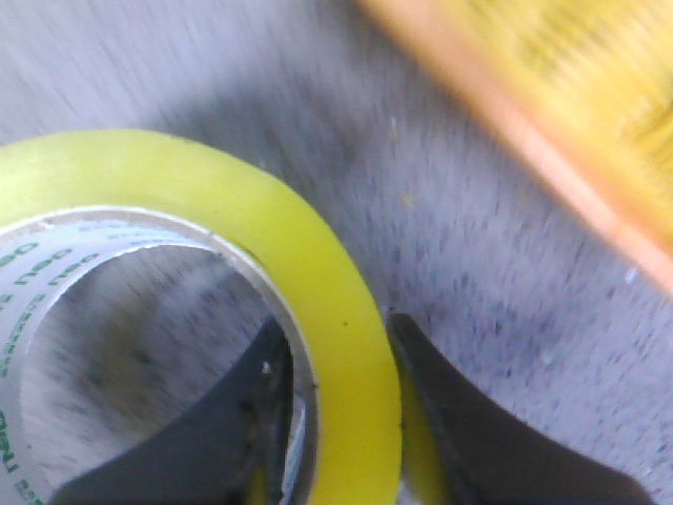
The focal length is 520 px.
Checking: how far is the point at (429,341) from the point at (311,262)? (Unit: centimeters) No need to be exact. 3
Taking depth into account, what's the distance between the point at (383,80) and the point at (268,165)? (Unit: centimeters) No need to be exact. 5
What's the length of the vector from the point at (401,264) to the point at (81,413)? (Unit: centimeters) No need to be exact. 12
From the camera, how far is the point at (81,413)? (Unit: centimeters) No need to be exact. 17
As seen in the photo, which lies farther from the camera: the point at (401,264) or the point at (429,341)? point at (401,264)
Pick the nearer of the point at (311,262) and the point at (383,80). point at (311,262)
What's the camera's distance to the point at (268,165)? (Unit: centimeters) No need to be exact. 18
